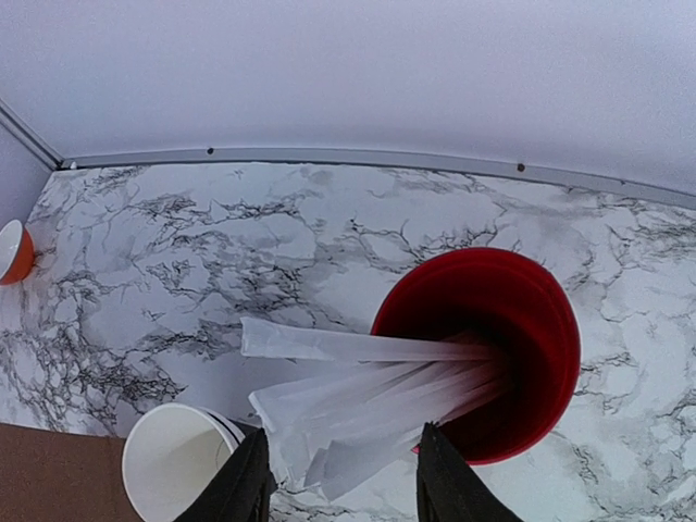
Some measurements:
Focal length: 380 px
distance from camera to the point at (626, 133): 29 centimetres
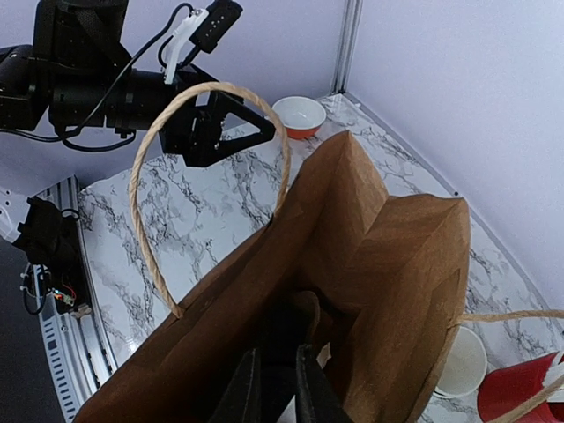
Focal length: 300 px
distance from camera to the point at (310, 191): 22 centimetres
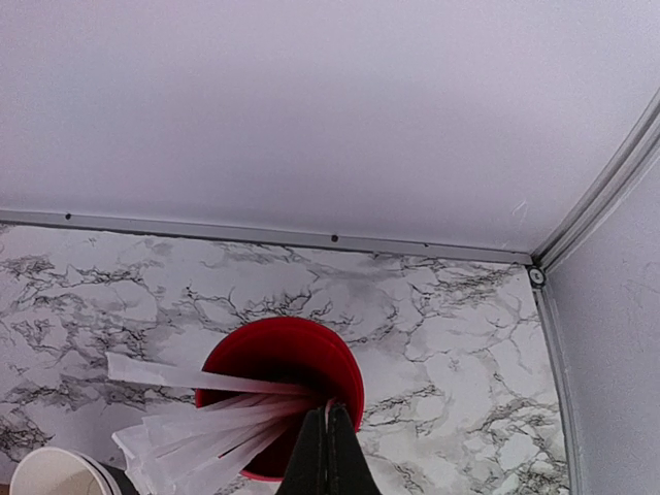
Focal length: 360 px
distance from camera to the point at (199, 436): 16 centimetres
